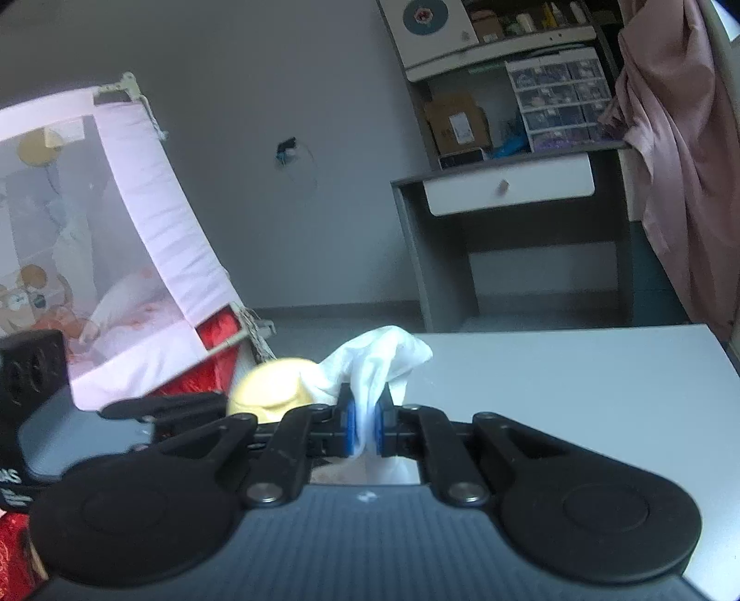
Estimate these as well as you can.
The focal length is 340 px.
Given the point at <171, 307> and the point at <331, 444>, return the one closer to the camera. -> The point at <331, 444>
Along the viewing direction, how far away is the point at <578, 458> (mm)? -> 62 mm
Measure how much further back the point at <360, 18> is relative to the point at <150, 139>. (Unit: mm) -> 780 mm
Distance from the point at <331, 444> to the point at <171, 307> (mm)? -> 638 mm
need distance the point at <345, 439> to the point at <150, 139>
(Unit: mm) -> 814 mm
The point at <345, 439> — depth (mm)? -> 93 mm
Report the point-to-point distance between the point at <164, 57> and the point at <578, 458>. (Unit: mm) -> 3570 mm
